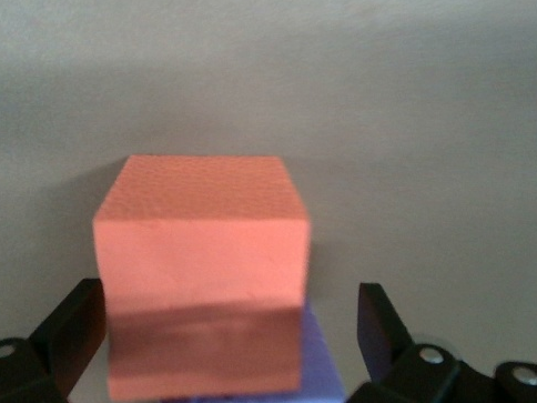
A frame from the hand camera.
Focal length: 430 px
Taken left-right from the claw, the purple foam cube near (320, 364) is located three centimetres to the right.
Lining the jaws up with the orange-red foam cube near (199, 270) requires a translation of one centimetre to the left and three centimetres up.
